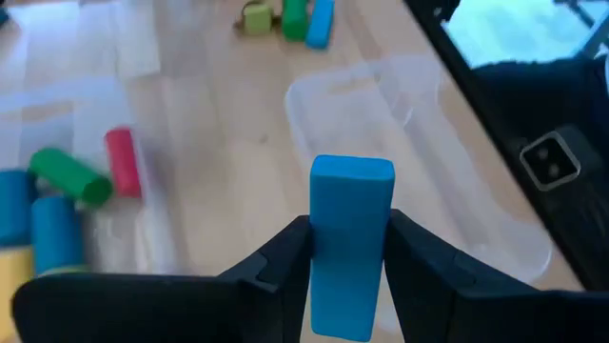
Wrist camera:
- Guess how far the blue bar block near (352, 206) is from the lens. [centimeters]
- ~9.2 cm
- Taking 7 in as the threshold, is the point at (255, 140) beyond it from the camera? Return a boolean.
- true
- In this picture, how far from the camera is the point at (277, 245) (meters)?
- ~0.076 m
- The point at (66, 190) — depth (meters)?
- ~0.256 m
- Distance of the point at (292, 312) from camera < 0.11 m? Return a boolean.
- true
